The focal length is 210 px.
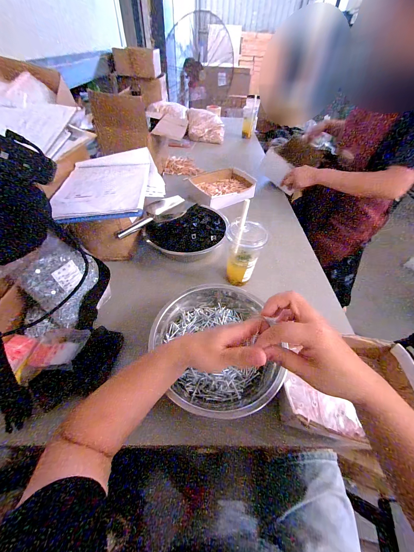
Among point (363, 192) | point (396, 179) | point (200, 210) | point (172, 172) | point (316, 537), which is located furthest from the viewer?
point (172, 172)

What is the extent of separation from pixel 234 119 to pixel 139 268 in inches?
48.86

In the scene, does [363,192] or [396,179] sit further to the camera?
[363,192]

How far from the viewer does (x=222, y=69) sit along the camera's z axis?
1826 millimetres

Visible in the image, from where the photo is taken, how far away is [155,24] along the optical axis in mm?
1901

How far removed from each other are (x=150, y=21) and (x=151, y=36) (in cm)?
9.1

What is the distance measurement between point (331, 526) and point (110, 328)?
545mm

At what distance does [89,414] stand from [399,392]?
55.7 cm

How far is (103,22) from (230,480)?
2060mm

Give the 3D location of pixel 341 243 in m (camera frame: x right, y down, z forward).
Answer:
(0.556, -0.133, 0.883)

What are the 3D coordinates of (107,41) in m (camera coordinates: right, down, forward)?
(-0.577, -1.356, 1.234)

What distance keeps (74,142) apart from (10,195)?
0.196 meters

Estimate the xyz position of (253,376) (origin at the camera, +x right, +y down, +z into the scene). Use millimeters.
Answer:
(87, 190, 401)

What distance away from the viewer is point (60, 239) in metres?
0.423

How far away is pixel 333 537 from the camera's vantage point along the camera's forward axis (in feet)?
1.213

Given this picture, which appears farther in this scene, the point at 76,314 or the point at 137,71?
the point at 137,71

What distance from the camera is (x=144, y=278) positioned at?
1.791ft

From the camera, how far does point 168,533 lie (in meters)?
0.387

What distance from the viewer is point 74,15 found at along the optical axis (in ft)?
3.319

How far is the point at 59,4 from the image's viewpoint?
93.2 cm

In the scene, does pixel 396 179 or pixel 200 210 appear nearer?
pixel 200 210

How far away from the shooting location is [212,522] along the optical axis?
15.92 inches

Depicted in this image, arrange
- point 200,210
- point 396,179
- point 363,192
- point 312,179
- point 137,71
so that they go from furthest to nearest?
point 137,71, point 312,179, point 363,192, point 396,179, point 200,210
